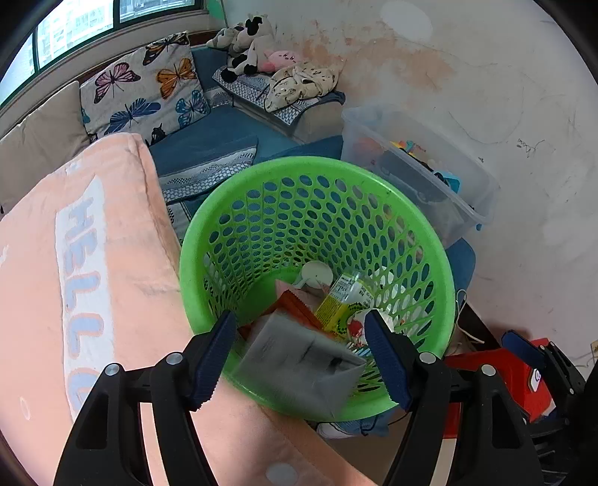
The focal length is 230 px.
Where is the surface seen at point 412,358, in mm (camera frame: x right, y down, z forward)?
(45, 41, 75)

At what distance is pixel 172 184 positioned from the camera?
640 millimetres

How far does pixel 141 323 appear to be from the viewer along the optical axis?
0.15 metres

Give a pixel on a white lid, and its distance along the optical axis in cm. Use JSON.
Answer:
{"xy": [318, 272], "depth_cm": 36.3}

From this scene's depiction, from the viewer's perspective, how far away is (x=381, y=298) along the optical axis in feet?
1.03

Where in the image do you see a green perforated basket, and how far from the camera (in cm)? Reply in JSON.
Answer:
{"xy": [318, 175], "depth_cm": 27.1}

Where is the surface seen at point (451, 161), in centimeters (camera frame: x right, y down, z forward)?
(49.9, -30.1, 58.2)

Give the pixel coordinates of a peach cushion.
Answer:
(93,261)

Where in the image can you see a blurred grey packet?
(299, 369)

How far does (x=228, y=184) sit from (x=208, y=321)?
0.430 feet

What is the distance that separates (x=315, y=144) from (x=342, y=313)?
0.71 m

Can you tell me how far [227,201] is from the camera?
0.21 meters

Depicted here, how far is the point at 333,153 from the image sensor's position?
0.79 metres

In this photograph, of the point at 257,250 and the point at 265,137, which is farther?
the point at 265,137

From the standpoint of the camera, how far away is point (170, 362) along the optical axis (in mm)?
65

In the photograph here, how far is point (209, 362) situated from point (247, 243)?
236 mm

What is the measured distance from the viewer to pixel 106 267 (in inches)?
6.53

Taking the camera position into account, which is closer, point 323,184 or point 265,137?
point 323,184

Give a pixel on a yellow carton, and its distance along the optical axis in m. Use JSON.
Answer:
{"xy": [340, 303], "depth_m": 0.295}

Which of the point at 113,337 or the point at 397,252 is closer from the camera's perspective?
the point at 113,337

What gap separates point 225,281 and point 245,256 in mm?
54

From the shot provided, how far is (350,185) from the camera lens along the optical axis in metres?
0.28
